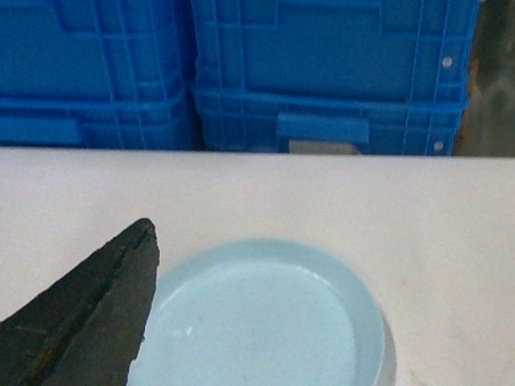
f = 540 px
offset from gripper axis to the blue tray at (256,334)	left 2.6 in, down 10.1 in
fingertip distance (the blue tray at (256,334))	12.6 in
